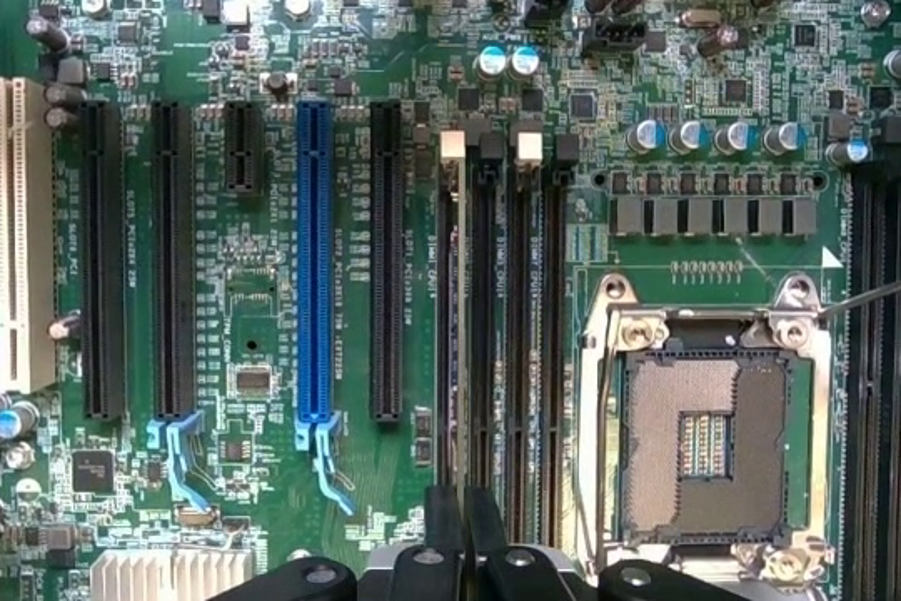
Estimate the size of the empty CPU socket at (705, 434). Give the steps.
Real span ≈ 5.7 cm
Endpoints: (702, 540), (708, 351)
Apparent span = √((708 - 702)² + (540 - 351)²) = 189 px
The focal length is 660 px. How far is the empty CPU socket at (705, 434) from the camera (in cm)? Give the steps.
Depth = focal length · real span / apparent span = 660 · 5.7 / 189 = 19.9 cm
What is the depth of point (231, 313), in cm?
19.4
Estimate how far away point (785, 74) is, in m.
0.20
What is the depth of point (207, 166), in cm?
19.2
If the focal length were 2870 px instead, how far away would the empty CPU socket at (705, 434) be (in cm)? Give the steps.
Depth = focal length · real span / apparent span = 2870 · 5.7 / 189 = 86.6 cm
